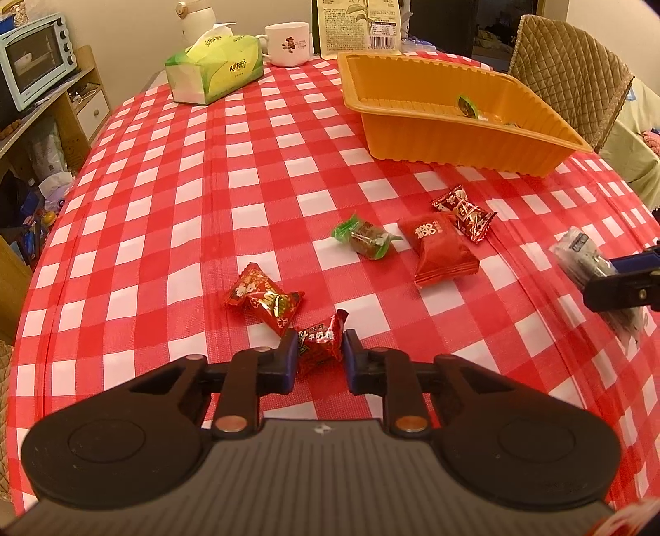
Q1. Along the viewing direction, how far away is pixel (290,238)?
A1. 22.8 cm

Q2. Along the viewing direction, how far away is pixel (440,82)?
A2. 35.7 cm

Q3. Along the viewing direction, how far away is pixel (154,438)?
A3. 5.1 cm

Q4. Along the viewing direction, how far away is pixel (424,459)?
A4. 4.8 cm

Q5. Along the viewing direction, how far away is pixel (358,234)?
A5. 21.0 cm

Q6. Along the viewing direction, how far away is pixel (217,191)?
A6. 26.5 cm

